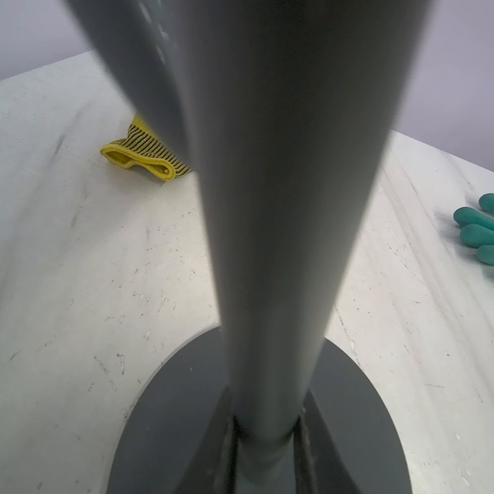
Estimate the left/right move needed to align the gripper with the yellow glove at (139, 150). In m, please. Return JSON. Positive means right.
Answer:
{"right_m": -0.11}
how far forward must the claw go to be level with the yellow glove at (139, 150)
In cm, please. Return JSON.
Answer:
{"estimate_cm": 19}
